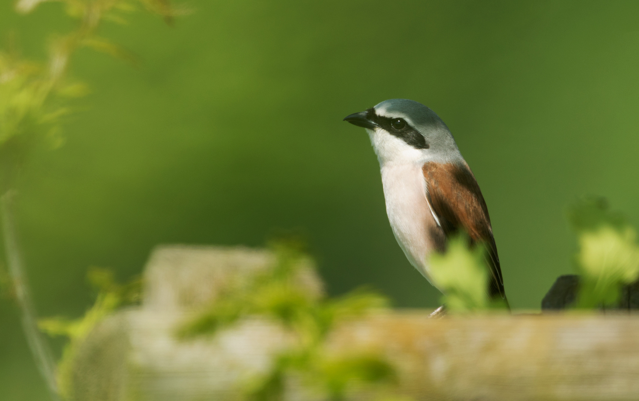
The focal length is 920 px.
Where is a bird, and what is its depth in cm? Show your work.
Location: (428, 185)
Edges: (384, 101), (506, 306)
Size in pixels = sqrt((506 - 384)^2 + (306 - 101)^2) = 239 px
Actual size: about 12.3 cm
Distance from the camera = focal length * actual size / size in pixels = 920 * 12.3 / 239 = 47.3 cm
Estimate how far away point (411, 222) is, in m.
0.460
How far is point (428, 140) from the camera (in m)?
0.486
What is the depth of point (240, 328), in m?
0.242
